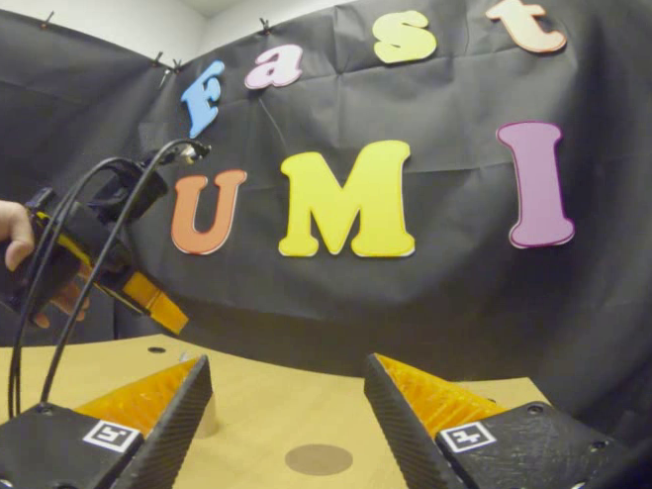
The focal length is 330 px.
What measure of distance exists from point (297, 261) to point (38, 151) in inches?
49.29

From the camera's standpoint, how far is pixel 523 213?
0.54 meters

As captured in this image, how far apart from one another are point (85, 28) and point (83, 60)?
55.2 centimetres

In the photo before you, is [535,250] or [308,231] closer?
[535,250]

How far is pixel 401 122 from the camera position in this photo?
72.2 cm

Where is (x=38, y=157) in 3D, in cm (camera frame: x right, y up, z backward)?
(-122.2, 39.2, -87.9)

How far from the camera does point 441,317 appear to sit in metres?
0.61

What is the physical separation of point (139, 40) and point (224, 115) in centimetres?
128.4

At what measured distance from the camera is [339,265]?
0.72 metres

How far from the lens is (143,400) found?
0.09 meters

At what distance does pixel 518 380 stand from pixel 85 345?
3.634 ft

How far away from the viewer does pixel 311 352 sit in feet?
2.37

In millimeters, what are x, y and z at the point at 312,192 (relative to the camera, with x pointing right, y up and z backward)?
(-34, 149, -795)

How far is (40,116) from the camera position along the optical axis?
0.84 meters

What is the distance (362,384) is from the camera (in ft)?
2.14

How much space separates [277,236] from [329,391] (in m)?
0.45

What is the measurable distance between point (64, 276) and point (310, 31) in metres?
1.18

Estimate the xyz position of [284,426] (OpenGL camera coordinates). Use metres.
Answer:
(-0.060, -0.354, -0.455)

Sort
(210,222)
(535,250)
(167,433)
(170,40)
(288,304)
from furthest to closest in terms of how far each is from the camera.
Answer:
1. (170,40)
2. (210,222)
3. (288,304)
4. (535,250)
5. (167,433)

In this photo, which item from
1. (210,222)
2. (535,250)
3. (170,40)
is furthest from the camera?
(170,40)

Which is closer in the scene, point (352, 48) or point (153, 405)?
point (153, 405)

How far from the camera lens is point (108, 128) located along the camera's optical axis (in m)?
1.14
